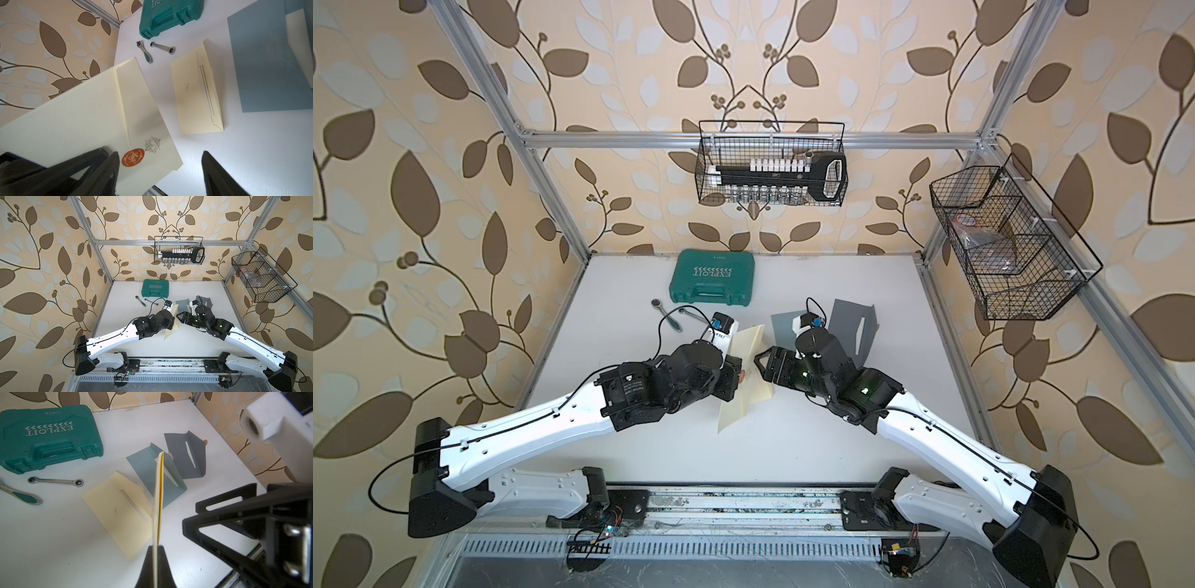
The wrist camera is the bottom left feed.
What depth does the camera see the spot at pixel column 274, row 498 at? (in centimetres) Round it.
7 centimetres

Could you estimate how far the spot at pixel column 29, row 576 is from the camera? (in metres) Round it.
0.24 metres

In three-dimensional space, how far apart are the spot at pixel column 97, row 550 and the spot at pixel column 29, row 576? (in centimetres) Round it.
14 centimetres

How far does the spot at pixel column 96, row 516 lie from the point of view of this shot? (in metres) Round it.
0.30 metres

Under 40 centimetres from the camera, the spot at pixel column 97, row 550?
yes

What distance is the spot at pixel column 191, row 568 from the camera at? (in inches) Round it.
12 inches

